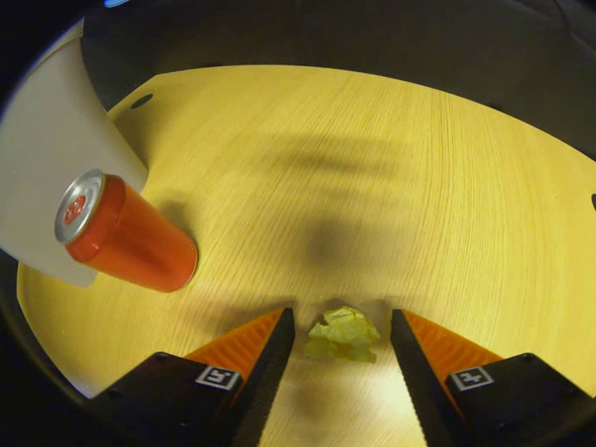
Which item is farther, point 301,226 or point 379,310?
point 301,226

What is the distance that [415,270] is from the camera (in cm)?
17.7

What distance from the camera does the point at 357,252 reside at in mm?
187

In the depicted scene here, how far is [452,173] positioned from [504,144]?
138mm

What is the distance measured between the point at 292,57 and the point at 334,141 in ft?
0.886

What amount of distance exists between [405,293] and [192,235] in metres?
0.189

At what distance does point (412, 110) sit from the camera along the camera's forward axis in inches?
10.62

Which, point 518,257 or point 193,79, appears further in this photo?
point 193,79

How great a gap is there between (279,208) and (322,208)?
37mm

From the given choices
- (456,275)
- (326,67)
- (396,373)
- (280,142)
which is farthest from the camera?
(326,67)

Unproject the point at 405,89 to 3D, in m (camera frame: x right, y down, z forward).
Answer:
(0.160, -0.239, 0.295)

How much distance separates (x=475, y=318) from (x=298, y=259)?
0.162 m

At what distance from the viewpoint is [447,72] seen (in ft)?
0.856

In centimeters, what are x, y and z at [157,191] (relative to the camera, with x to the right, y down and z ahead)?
(-15.6, -3.9, 23.2)

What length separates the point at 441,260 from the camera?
0.178 metres

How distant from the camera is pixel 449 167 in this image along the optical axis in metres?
0.222

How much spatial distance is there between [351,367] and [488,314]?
12.9 cm

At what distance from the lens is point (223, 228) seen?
205mm

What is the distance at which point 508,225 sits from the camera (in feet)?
0.591

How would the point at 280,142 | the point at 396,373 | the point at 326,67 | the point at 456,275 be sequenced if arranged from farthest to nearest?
1. the point at 326,67
2. the point at 280,142
3. the point at 456,275
4. the point at 396,373

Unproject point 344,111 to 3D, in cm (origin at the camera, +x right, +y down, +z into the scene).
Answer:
(5.5, -16.3, 27.5)

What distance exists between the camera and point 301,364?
0.147 meters

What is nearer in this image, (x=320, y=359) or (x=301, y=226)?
(x=320, y=359)
